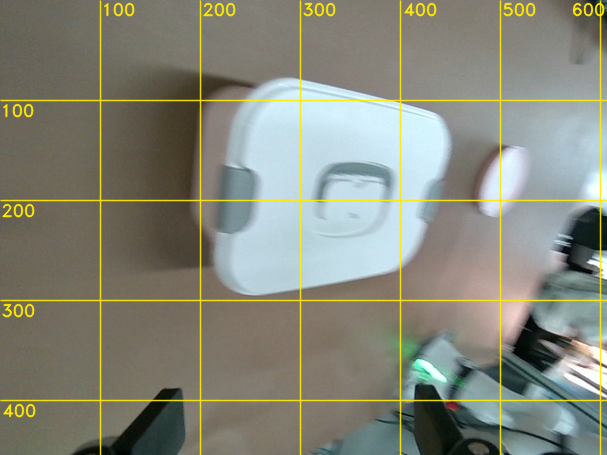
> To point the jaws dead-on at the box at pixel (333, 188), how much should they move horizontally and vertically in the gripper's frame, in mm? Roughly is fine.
18mm to the right and 104mm up
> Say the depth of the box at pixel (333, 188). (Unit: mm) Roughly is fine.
452mm
